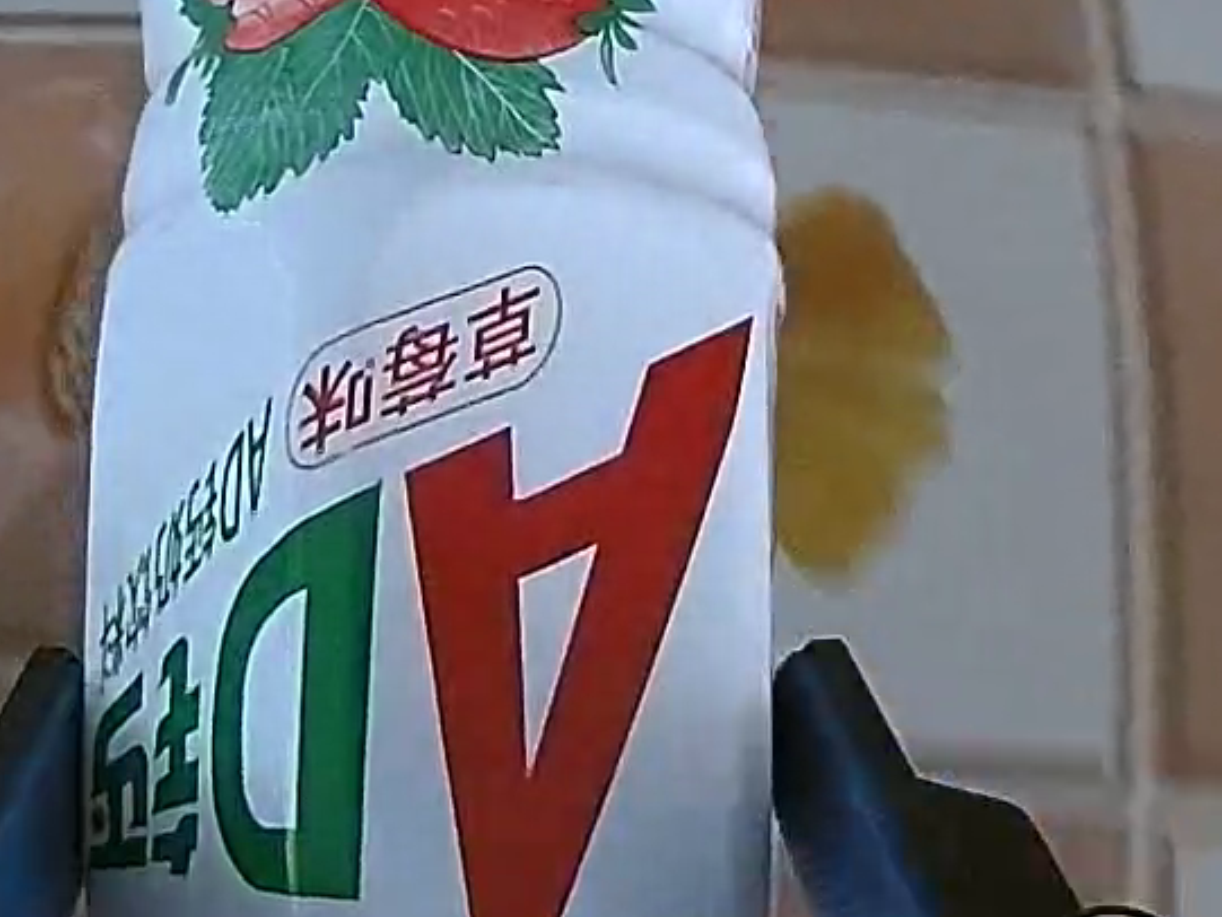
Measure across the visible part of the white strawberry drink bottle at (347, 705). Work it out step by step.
Actual size ≈ 5.4 cm
Edge pixels: (85, 701), (770, 713)
Size in the image = sqrt((770 - 85)^2 + (713 - 701)^2) = 685 px
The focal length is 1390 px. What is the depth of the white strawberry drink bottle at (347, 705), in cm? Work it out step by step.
Distance = focal length * actual size / size in the image = 1390 * 5.4 / 685 = 11.0 cm
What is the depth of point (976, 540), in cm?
16.4
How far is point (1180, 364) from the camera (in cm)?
17.1
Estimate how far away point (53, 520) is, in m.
0.180
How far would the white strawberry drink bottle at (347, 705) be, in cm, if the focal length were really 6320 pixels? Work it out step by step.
Distance = focal length * actual size / size in the image = 6320 * 5.4 / 685 = 49.8 cm
